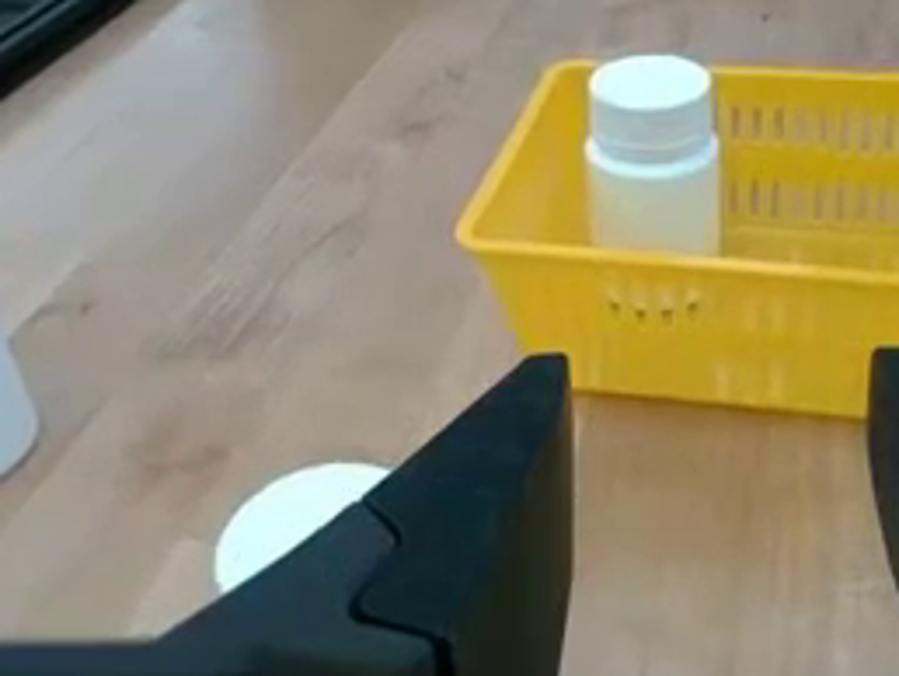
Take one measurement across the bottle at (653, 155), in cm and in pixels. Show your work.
Real size ≈ 3.7 cm
Edges: (587, 155), (719, 155)
Apparent size = 719 − 587 = 132 px
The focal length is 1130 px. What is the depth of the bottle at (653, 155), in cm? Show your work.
Distance from the camera = focal length × real size / apparent size = 1130 × 3.7 / 132 = 31.7 cm
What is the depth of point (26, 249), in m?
0.401
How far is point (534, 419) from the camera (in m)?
0.089
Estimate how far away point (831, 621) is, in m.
0.252
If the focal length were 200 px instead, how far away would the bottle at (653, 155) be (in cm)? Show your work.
Distance from the camera = focal length × real size / apparent size = 200 × 3.7 / 132 = 5.6 cm
